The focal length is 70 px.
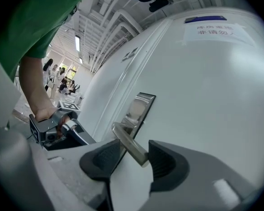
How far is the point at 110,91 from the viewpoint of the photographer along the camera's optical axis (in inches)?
18.50

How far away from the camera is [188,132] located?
102 millimetres

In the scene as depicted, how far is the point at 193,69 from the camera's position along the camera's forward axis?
13.1 cm

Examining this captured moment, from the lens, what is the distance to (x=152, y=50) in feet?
0.971

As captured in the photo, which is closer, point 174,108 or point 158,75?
point 174,108

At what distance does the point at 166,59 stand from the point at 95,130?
0.457 m

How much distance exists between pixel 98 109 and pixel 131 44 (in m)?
0.878

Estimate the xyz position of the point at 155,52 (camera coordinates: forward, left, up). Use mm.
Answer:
(276, -111, 258)

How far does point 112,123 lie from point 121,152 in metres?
0.132

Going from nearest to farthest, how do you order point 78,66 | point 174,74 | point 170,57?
point 174,74 → point 170,57 → point 78,66

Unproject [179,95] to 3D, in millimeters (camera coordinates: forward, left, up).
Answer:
(140, -111, 23)

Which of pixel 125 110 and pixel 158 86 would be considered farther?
pixel 125 110

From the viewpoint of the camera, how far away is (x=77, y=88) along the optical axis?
3827mm

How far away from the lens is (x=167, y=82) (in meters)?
0.176

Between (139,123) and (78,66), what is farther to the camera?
(78,66)

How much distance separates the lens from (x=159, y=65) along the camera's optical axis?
223 millimetres

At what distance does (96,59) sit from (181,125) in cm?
336.7

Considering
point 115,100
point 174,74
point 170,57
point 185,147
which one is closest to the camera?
point 185,147

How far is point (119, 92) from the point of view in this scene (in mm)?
314

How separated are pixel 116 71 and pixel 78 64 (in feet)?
17.465

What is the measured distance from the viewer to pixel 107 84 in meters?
0.619

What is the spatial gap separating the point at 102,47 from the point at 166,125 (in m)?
2.447

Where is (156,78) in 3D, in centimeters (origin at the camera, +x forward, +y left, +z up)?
(21.1, -8.1, 8.9)
